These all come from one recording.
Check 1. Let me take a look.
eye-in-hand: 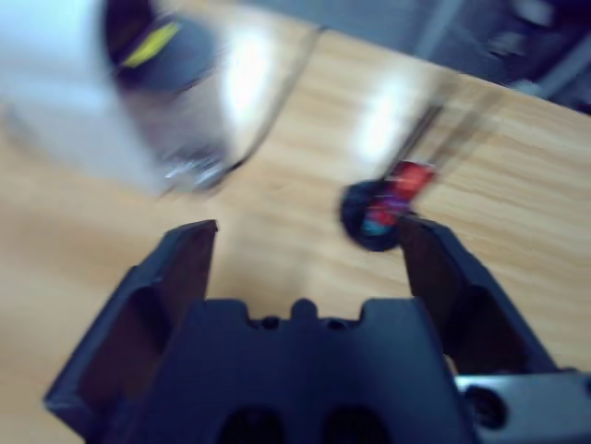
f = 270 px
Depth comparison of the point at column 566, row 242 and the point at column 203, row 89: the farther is the point at column 566, row 242.
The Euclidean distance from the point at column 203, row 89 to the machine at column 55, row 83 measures 5.0 inches.
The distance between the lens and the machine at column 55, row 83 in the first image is 8.9 inches.
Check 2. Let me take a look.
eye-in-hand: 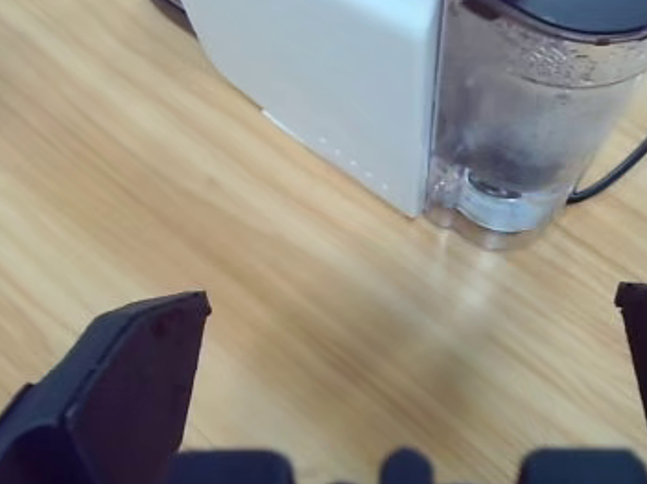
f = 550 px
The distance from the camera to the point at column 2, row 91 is 15.9 inches.
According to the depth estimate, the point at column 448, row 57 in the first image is 66.4 inches from the camera.
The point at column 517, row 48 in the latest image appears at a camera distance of 7.2 inches.
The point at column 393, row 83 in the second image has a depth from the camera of 9.4 inches.
